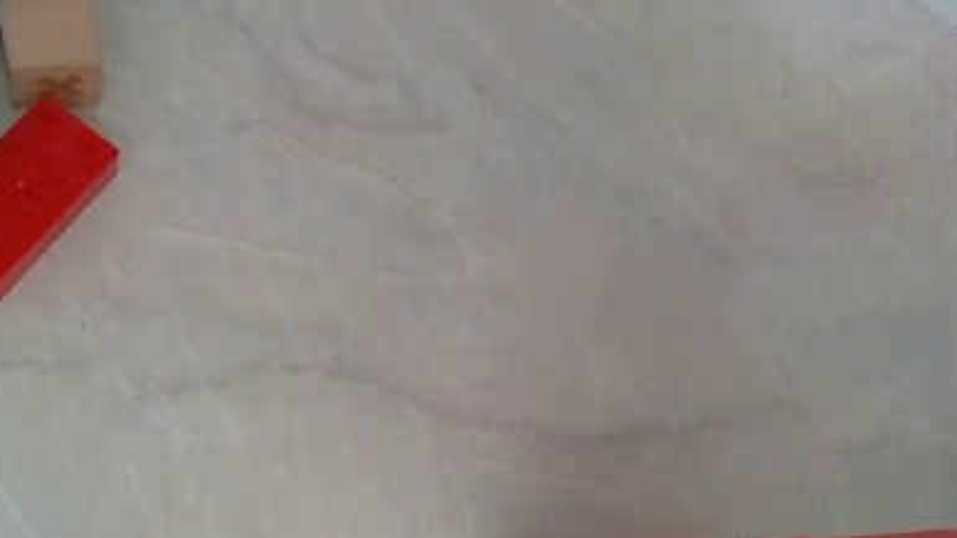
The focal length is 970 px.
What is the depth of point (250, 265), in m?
0.360
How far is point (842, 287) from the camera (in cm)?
46.2
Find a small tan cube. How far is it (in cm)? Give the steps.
Location: (48, 23)
Opposite edges: (5, 51), (99, 42)
Span in the image = sqrt((99 - 5)^2 + (51 - 42)^2) = 94 px
Actual span ≈ 3.0 cm
Distance = focal length * actual span / span in the image = 970 * 3.0 / 94 = 31.0 cm
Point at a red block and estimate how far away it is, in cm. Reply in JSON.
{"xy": [16, 201], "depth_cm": 31.6}
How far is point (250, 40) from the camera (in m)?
0.384
